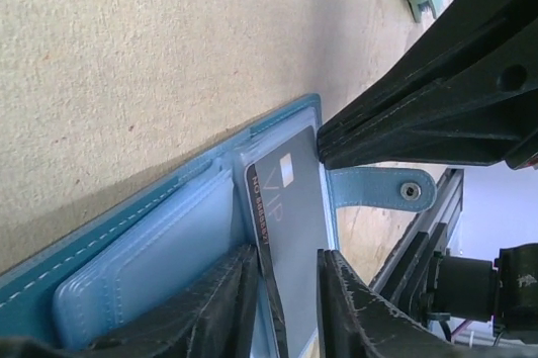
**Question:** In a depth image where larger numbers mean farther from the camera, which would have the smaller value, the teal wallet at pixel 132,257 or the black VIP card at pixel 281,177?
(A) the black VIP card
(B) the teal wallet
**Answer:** (B)

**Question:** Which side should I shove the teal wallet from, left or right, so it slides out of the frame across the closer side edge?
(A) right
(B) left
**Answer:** (A)

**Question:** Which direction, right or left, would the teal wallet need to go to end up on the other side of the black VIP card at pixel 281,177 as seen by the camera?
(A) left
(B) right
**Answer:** (B)

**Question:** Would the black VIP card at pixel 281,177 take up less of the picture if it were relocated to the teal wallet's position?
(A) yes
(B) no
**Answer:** (B)

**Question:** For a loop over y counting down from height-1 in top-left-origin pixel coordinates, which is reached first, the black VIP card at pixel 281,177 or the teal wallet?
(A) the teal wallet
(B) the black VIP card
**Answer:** (A)

